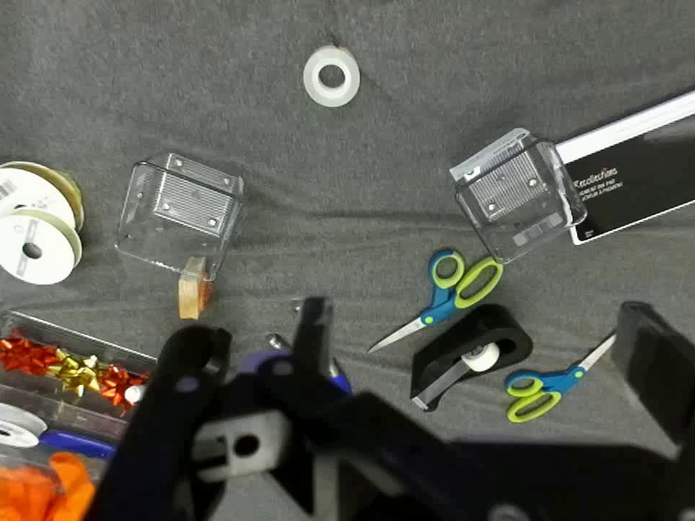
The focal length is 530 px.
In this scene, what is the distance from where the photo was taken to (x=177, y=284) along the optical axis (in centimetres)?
64.4

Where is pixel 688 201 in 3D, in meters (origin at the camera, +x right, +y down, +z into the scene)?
(0.390, -0.068, 0.583)

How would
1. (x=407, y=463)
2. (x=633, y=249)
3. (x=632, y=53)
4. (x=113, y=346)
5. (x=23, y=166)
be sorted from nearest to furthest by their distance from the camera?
(x=407, y=463) → (x=632, y=53) → (x=23, y=166) → (x=633, y=249) → (x=113, y=346)

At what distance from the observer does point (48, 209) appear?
571 millimetres

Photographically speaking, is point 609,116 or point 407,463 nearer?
point 407,463

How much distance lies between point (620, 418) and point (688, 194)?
36.5 cm

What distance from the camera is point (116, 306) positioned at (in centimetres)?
65.9

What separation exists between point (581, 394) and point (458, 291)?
0.277 metres

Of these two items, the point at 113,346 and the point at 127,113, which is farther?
the point at 113,346

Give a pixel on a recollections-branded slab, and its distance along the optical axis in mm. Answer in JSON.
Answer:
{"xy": [671, 166], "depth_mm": 562}

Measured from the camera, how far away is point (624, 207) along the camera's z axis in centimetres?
58.6

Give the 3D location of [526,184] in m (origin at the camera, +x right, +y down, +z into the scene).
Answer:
(0.189, -0.081, 0.550)

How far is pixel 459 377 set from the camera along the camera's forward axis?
0.643 metres

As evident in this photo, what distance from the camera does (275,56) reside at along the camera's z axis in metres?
0.511

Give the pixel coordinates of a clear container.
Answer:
(519, 195)

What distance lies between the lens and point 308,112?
538 mm

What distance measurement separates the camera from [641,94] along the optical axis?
526 mm

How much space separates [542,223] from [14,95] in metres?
0.528

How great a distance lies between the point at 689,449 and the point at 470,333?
0.537m
